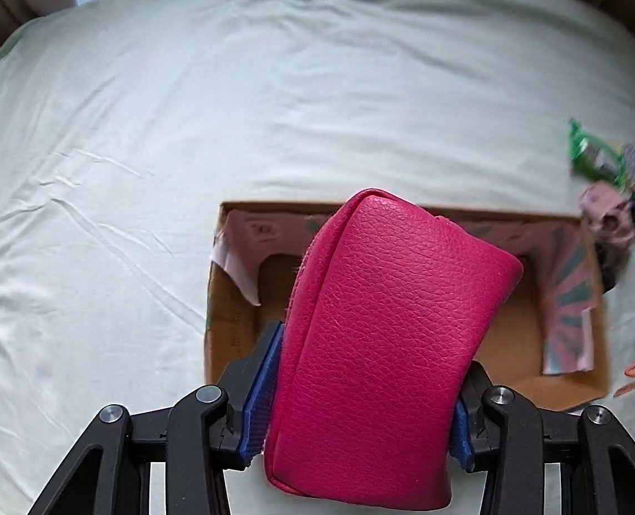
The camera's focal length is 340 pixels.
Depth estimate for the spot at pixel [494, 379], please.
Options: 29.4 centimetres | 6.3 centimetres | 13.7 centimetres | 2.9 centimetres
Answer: 29.4 centimetres
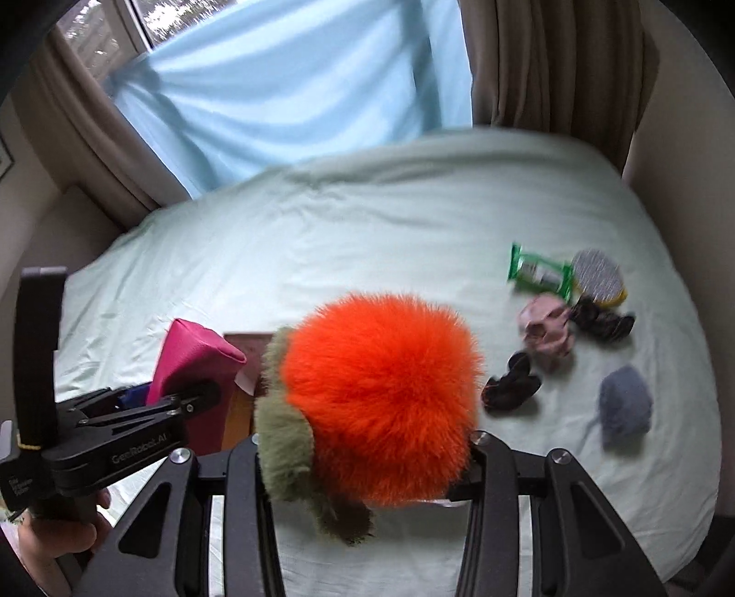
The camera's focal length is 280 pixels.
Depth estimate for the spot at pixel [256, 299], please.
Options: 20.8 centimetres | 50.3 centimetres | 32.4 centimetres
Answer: 50.3 centimetres
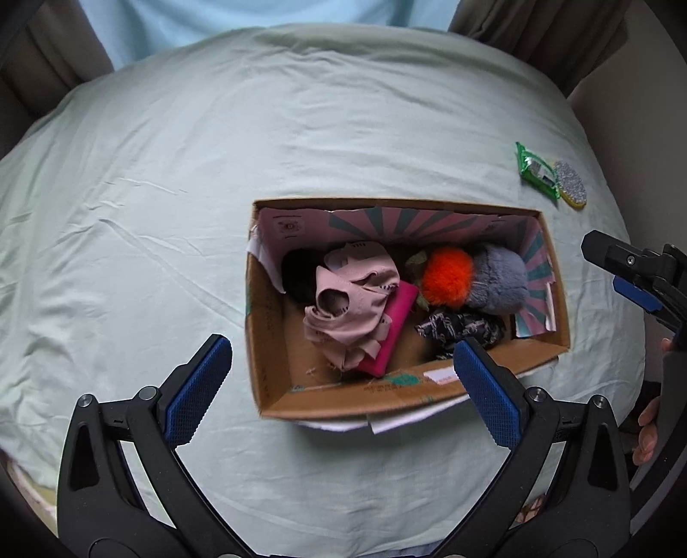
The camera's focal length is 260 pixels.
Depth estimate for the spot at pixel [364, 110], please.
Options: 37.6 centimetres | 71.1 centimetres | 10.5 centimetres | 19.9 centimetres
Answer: 37.6 centimetres
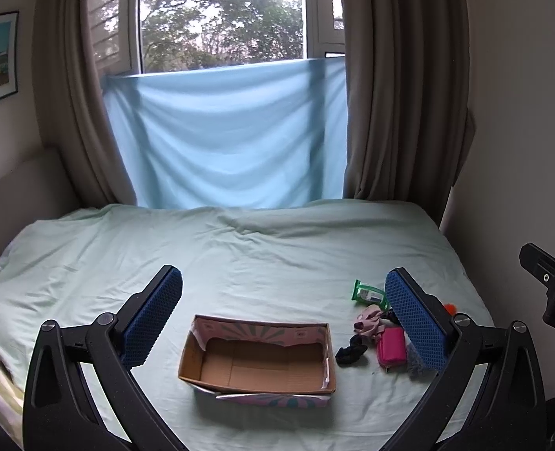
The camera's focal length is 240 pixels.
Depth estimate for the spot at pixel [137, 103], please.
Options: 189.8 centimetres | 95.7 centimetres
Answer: 95.7 centimetres
